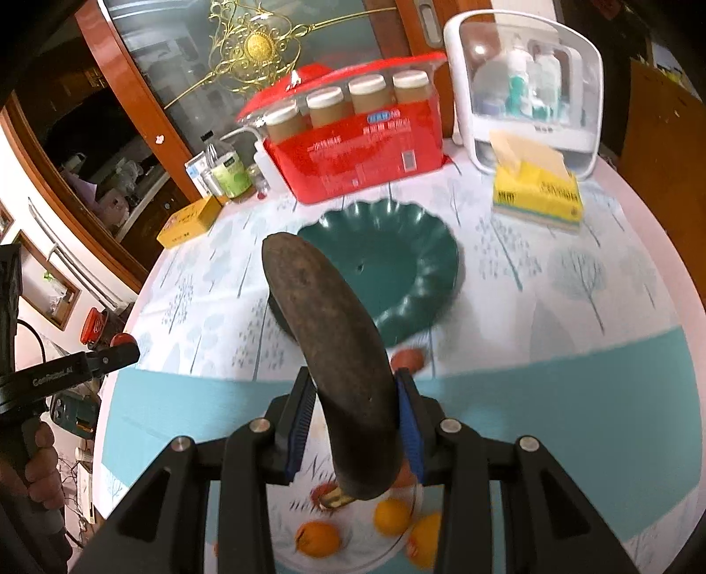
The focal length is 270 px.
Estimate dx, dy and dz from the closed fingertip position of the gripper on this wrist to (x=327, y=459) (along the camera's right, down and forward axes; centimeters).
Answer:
(-2.7, 11.5, 10.1)

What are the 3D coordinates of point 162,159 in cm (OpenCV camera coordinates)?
(-54.7, -41.4, 54.4)

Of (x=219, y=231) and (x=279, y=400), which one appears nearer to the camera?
(x=279, y=400)

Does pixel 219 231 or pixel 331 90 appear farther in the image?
pixel 219 231

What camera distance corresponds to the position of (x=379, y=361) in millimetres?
105

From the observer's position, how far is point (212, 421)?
11.24 inches

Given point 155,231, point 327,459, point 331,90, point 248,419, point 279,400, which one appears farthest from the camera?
point 155,231

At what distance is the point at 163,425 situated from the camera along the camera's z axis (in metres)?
0.300

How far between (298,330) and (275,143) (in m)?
0.359

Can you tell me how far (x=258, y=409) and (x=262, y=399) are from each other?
12mm

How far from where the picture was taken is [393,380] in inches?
4.34

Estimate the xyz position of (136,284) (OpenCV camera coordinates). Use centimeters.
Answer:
(-110.8, -10.0, 104.2)

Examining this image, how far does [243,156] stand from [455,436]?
26.03 inches

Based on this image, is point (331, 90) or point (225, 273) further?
point (225, 273)

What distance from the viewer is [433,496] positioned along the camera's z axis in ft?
0.607

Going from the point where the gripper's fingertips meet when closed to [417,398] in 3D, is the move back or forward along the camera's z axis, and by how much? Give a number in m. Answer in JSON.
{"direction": "back", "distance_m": 0.035}

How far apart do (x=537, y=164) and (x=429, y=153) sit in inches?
7.32

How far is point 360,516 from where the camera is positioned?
19.0 centimetres

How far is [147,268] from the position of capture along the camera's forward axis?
113.4cm

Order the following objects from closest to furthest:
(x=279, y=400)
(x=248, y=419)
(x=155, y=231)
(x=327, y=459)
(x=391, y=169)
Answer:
(x=279, y=400)
(x=327, y=459)
(x=248, y=419)
(x=391, y=169)
(x=155, y=231)

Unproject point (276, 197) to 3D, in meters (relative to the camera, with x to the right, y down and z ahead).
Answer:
(-0.165, -0.228, 0.532)

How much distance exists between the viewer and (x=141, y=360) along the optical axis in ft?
1.287

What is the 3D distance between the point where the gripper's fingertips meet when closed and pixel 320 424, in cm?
15.4

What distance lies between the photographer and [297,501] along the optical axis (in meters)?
0.211

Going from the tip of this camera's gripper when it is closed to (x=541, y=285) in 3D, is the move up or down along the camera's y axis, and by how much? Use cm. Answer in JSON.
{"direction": "up", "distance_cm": 5.8}

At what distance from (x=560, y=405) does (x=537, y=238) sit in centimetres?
21.6

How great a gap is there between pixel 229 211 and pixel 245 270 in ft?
0.837
